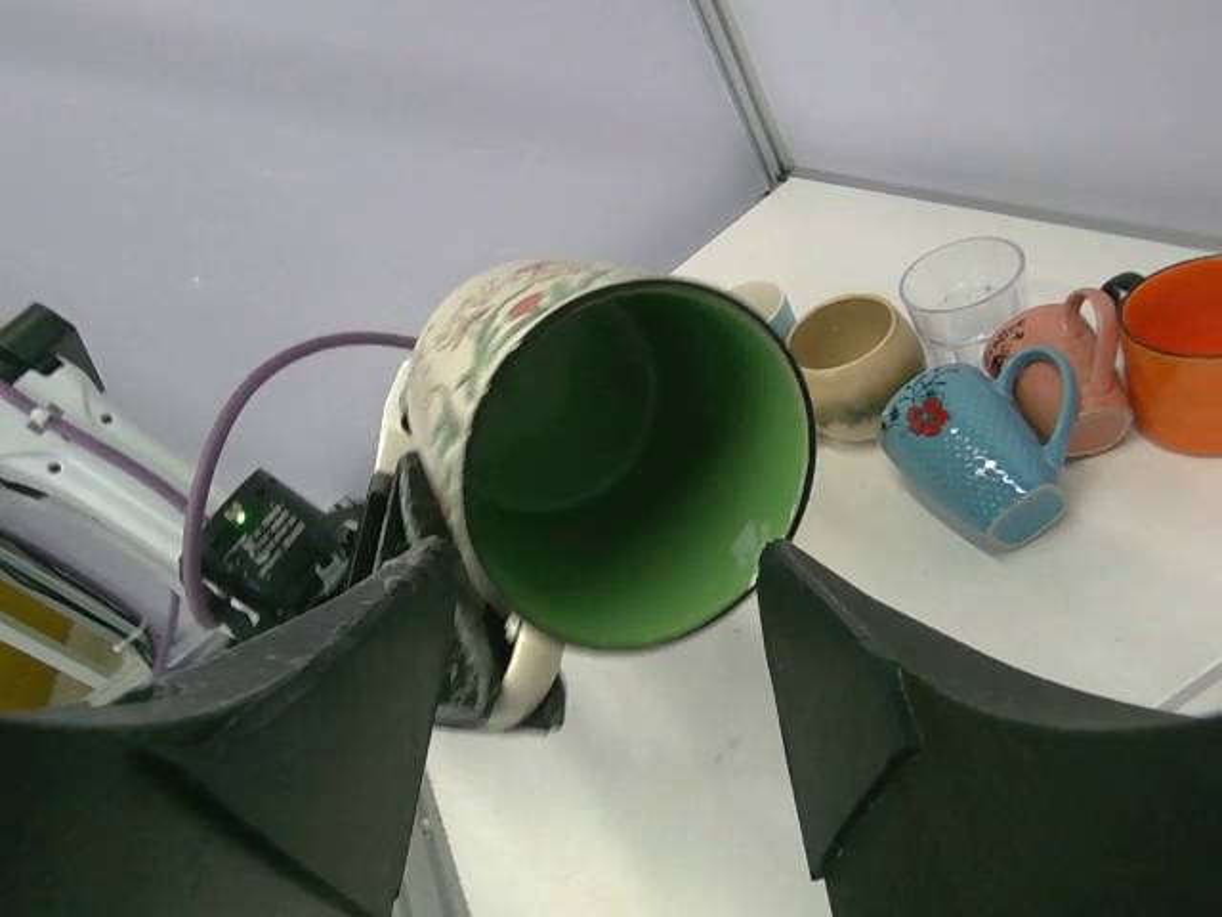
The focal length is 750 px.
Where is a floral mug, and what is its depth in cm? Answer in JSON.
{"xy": [961, 444], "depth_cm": 44.8}
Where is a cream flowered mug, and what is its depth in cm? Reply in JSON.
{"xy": [608, 419], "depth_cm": 27.8}
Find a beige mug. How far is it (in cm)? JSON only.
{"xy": [863, 323], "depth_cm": 56.8}
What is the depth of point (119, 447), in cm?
39.1
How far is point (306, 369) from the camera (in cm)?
87.7
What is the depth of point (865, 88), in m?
0.78
